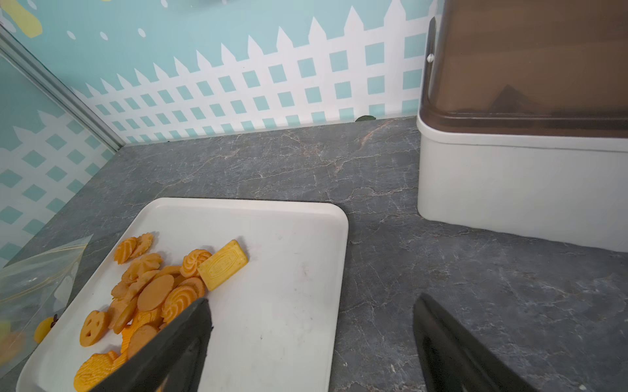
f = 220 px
<question>Work out whether the spot at (159, 136) or the spot at (58, 292) is the more distant one. Answer in a sentence.</question>
<answer>It would be the spot at (159, 136).</answer>
<question>Of the two, the spot at (273, 269) and the spot at (517, 162), which is closest to the camera? Answer in a sentence.</question>
<answer>The spot at (517, 162) is in front.</answer>
<question>Give the depth of the spot at (358, 67) relative to the camera. Tell me briefly.</question>
<answer>Around 398 mm.</answer>
